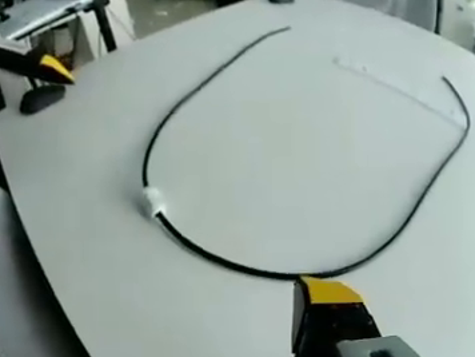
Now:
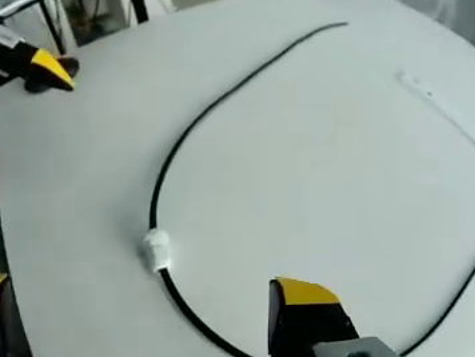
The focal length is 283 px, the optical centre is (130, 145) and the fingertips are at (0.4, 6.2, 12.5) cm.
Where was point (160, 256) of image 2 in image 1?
[155, 204]
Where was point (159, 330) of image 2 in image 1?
[163, 258]
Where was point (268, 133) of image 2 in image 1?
[227, 115]
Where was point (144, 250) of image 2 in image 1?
[142, 204]
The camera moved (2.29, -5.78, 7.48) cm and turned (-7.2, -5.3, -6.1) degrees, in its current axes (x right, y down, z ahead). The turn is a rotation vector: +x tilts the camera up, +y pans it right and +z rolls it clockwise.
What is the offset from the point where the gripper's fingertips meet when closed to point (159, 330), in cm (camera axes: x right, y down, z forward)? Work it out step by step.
In image 1: (163, 258)
Lens distortion: too large to triangulate
Depth by eye ≈ 17.0 cm
Right of the camera ≈ 2.0 cm
Down from the camera ≈ 13.3 cm
From the fingertips = (right, down, depth) - fingertips = (2.0, 13.3, 17.0) - (0.4, 6.2, 12.5) = (1.6, 7.1, 4.5) cm
Between the fingers? no
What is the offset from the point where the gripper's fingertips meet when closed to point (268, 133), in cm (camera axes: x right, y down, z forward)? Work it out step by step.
In image 1: (227, 115)
Lens distortion: significant, but it mostly cancels in the depth
With the camera's turn undone = (227, 115) rotated by (7.2, 5.3, 6.1) degrees = (264, 89)
Disparity in y = 89 - 133 = -44 px
Pixels from centre = 89 - 145 = -56 px
Depth = (focal length · move down - pixels from centre · move ahead) / disparity = (283 · (-5.78) - (-56) · 7.48) / (-44) = (-1635.74 - (-418.88)) / (-44) = -1216.86 / (-44) = 27.7 cm
Right of the camera ≈ 14.8 cm
Down from the camera ≈ -1.3 cm
From the fingertips = (right, down, depth) - fingertips = (14.8, -1.3, 27.7) - (0.4, 6.2, 12.5) = (14.4, -7.5, 15.2) cm
Between the fingers? no
